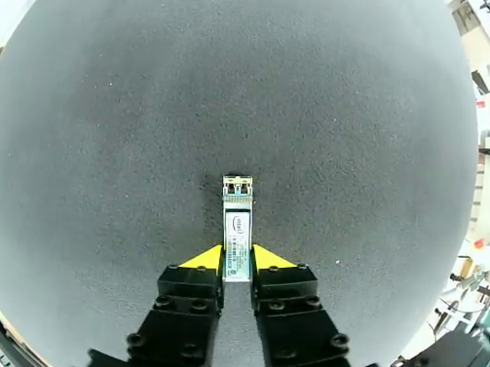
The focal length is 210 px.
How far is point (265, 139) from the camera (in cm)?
10.2
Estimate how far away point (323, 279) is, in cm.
9.9
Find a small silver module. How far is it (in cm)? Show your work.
Position in the image: (237, 187)
Edges: (224, 229), (251, 229)
Size in pixels = 251 - 224 = 27 px
Real size: about 1.3 cm
Distance = focal length * real size / size in pixels = 210 * 1.3 / 27 = 10.1 cm
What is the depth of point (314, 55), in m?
0.11
